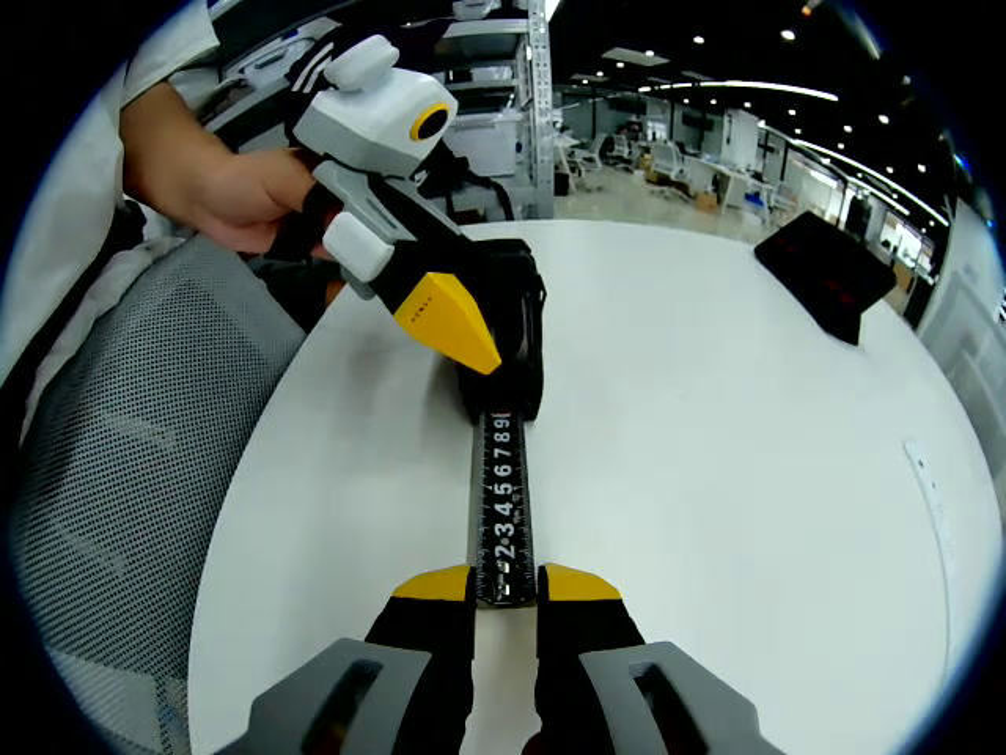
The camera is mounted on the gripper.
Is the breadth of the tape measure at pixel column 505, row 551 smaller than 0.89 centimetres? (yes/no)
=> No
